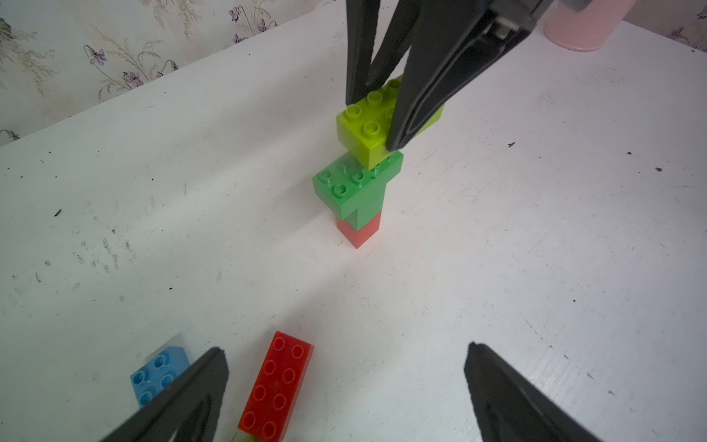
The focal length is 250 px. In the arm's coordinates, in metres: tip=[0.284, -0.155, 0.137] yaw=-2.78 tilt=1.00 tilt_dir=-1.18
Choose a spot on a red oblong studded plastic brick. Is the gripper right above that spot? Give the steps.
Red oblong studded plastic brick: at (263, 422)
Where the gripper would land: (358, 366)
Offset right in the picture ≈ -0.067 m
Offset up in the picture ≈ -0.033 m
Picture right, in the arm's axes = (cos(yaw), sin(yaw)) = (cos(-2.78), sin(-2.78)) = (-0.935, -0.354)
Picture up, in the arm's axes = (-sin(yaw), cos(yaw)) = (0.354, -0.935)
Move = offset right × picture right + offset up × picture up = -0.067 × (-0.935, -0.354) + (-0.033) × (0.354, -0.935) = (0.051, 0.055) m
Target = tip + move = (0.284, -0.155) + (0.051, 0.055) = (0.335, -0.100) m
Distance to move = √(0.051² + 0.055²) = 0.075 m
Lined up (within 0.02 m)? 0.075 ≥ 0.02, so no
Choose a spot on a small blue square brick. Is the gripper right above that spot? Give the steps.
Small blue square brick: at (168, 365)
Where the gripper would land: (358, 366)
Offset right in the picture ≈ -0.149 m
Offset up in the picture ≈ 0.000 m
Picture right, in the arm's axes = (cos(yaw), sin(yaw)) = (cos(-2.78), sin(-2.78)) = (-0.935, -0.354)
Picture up, in the arm's axes = (-sin(yaw), cos(yaw)) = (0.354, -0.935)
Move = offset right × picture right + offset up × picture up = -0.149 × (-0.935, -0.354) + 0.000 × (0.354, -0.935) = (0.139, 0.053) m
Target = tip + move = (0.284, -0.155) + (0.139, 0.053) = (0.423, -0.102) m
Distance to move = √(0.139² + 0.053²) = 0.149 m
Lined up (within 0.02 m)? 0.149 ≥ 0.02, so no
